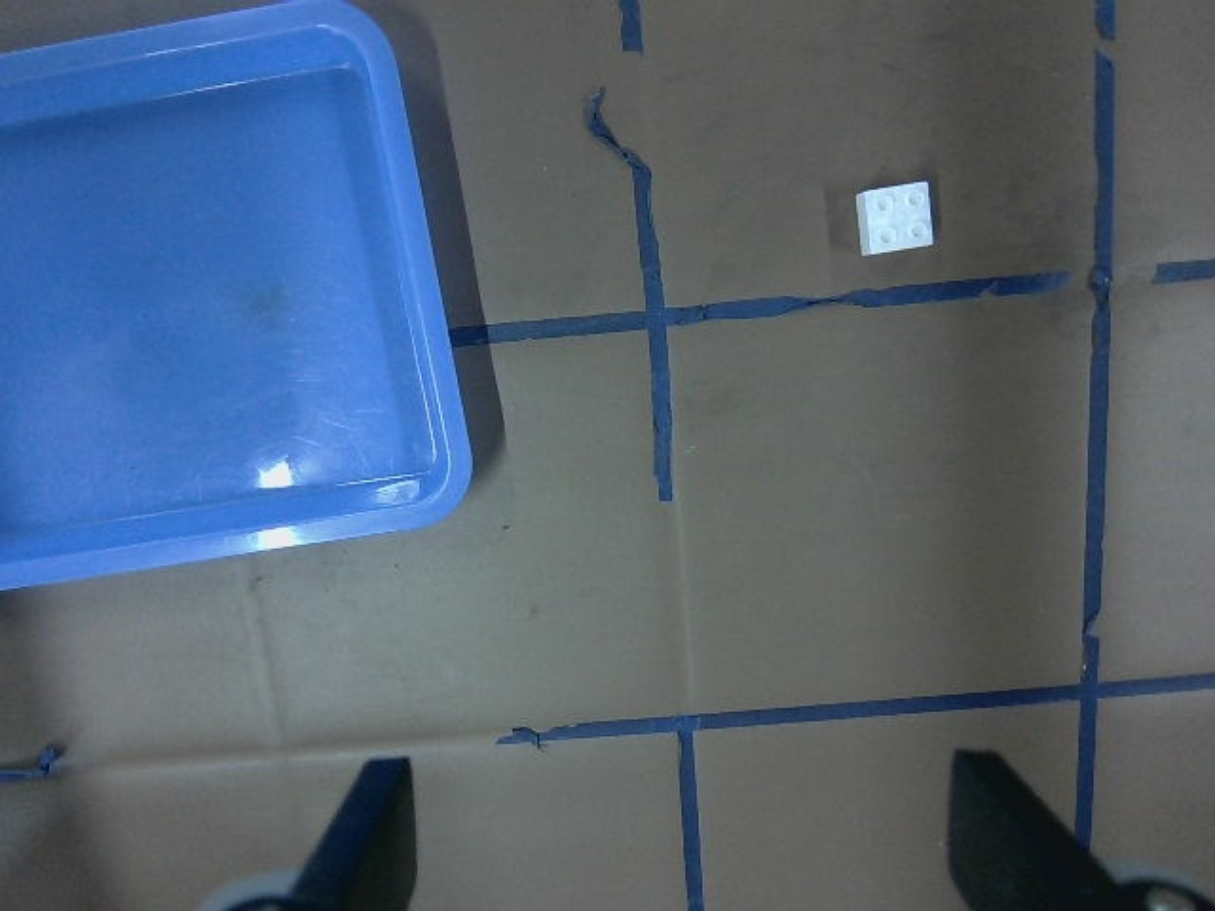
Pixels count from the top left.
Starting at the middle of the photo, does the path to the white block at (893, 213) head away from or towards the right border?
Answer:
Towards
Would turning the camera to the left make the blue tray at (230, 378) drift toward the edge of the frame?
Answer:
No
